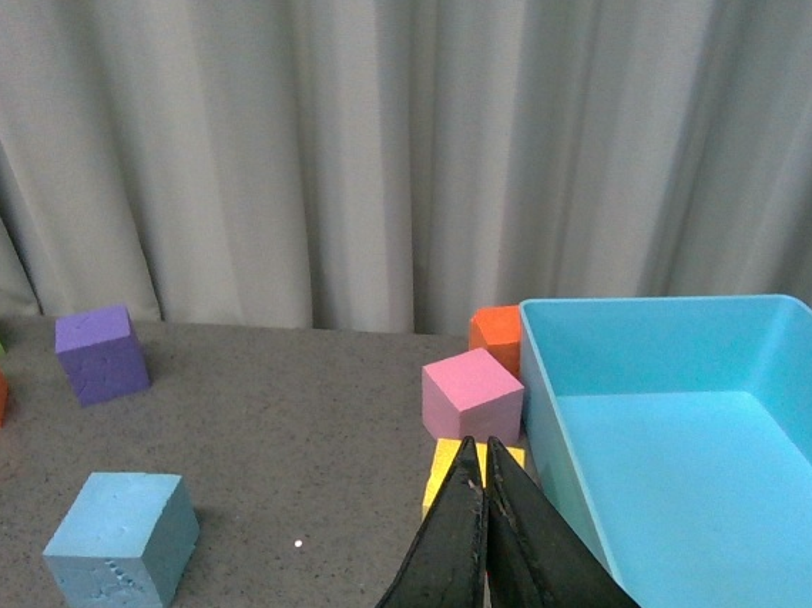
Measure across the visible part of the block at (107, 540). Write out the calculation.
Physical span ≈ 8.5 cm
Edges: (52, 539), (194, 544)
Span in the image = √((194 - 52)² + (544 - 539)²) = 142 px
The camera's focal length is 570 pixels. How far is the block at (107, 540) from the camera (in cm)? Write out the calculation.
Distance from the camera = focal length × physical span / span in the image = 570 × 8.5 / 142 = 34.1 cm
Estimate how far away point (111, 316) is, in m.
0.52
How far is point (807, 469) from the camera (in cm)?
44.3
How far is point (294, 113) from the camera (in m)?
0.51
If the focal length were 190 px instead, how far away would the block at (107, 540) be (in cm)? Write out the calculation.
Distance from the camera = focal length × physical span / span in the image = 190 × 8.5 / 142 = 11.4 cm
